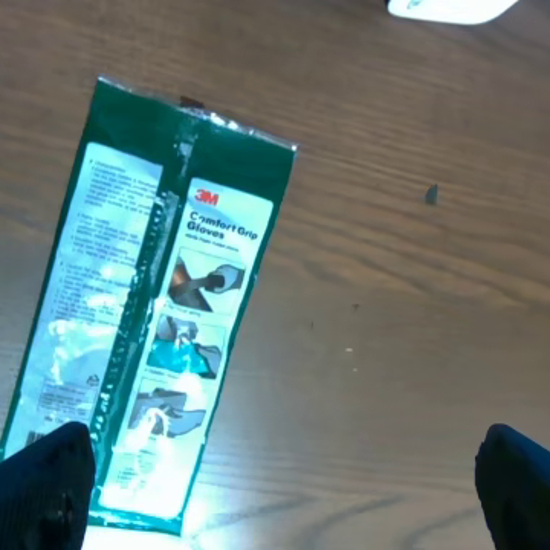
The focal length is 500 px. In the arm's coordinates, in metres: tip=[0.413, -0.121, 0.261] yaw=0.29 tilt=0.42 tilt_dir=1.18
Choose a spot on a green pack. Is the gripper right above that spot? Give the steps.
Green pack: pixel (156, 306)
Where the gripper would land: (177, 277)
Error right in the picture ≈ -0.014 m
Error up in the picture ≈ -0.020 m
Picture right, in the arm's axes = (cos(yaw), sin(yaw)) = (cos(0.29), sin(0.29)) = (0.958, 0.286)
Picture up, in the arm's axes = (-sin(yaw), cos(yaw)) = (-0.286, 0.958)
Move = error right * picture right + error up * picture up = -0.014 * (0.958, 0.286) + (-0.020) * (-0.286, 0.958) = (-0.008, -0.023) m
Target = tip + move = (0.413, -0.121) + (-0.008, -0.023) = (0.405, -0.144) m
Length of the move = sqrt((-0.008)^2 + (-0.023)^2) = 0.024 m
Lined up (within 0.02 m)? 0.024 >= 0.02, so no
